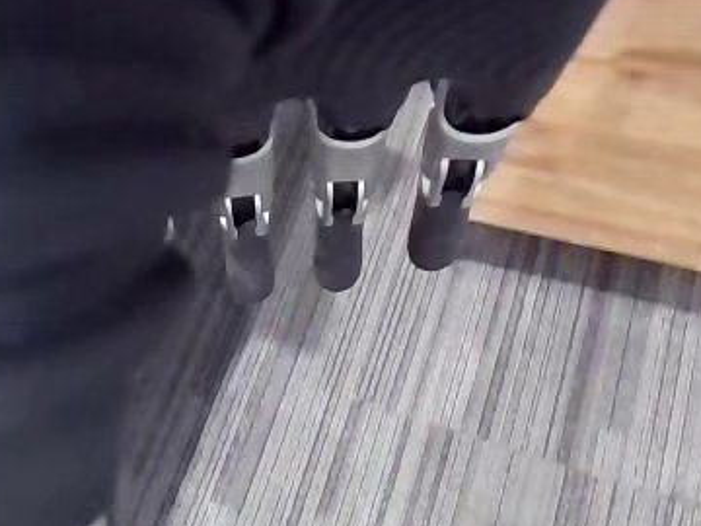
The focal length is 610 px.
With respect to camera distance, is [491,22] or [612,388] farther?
[612,388]

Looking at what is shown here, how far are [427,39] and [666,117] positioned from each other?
0.425 metres

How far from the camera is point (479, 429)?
63.9 centimetres

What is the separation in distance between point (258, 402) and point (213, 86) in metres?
0.585

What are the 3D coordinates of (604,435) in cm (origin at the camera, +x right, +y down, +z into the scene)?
(24.7, 17.4, 65.2)

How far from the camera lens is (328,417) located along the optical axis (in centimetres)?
62.4

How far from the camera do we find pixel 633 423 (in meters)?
0.663

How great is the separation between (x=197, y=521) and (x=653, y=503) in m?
0.434

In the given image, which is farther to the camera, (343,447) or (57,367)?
(343,447)

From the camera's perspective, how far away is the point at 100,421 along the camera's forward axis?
0.219 feet

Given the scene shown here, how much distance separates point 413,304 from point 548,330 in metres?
0.140

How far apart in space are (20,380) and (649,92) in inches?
18.18

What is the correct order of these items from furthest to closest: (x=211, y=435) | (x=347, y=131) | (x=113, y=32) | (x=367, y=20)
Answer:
(x=211, y=435), (x=347, y=131), (x=367, y=20), (x=113, y=32)

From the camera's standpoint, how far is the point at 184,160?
65 millimetres

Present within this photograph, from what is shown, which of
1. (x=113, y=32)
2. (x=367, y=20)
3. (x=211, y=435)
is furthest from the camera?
(x=211, y=435)

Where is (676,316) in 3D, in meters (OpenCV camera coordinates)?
(0.335, 0.062, 0.728)

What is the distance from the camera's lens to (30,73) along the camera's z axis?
0.160 ft

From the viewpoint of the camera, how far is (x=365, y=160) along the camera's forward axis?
159mm

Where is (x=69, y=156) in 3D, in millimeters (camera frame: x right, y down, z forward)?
(-25, -10, 53)

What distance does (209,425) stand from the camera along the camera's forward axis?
60.1cm

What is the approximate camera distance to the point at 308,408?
0.626 metres

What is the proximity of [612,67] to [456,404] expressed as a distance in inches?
13.31

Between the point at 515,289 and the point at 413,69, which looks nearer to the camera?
the point at 413,69
